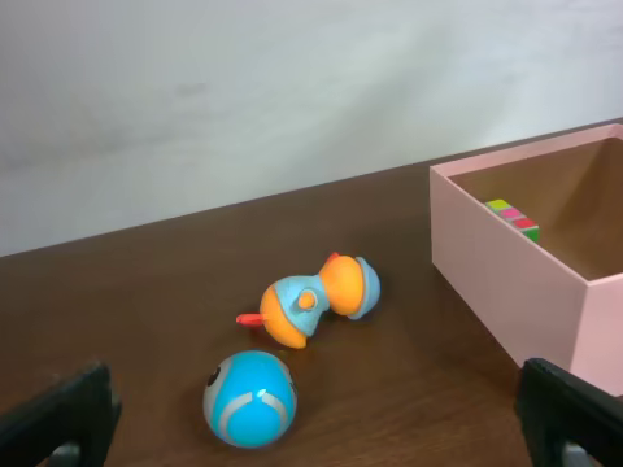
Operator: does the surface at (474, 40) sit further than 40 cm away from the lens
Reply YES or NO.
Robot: YES
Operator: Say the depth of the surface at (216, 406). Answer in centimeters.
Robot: 25.3 cm
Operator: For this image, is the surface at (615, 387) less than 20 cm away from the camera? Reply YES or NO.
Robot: NO
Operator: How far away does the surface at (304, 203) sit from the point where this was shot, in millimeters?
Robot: 590 mm
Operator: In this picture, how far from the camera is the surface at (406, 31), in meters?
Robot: 0.559 m
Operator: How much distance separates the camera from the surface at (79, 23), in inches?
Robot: 19.4 in
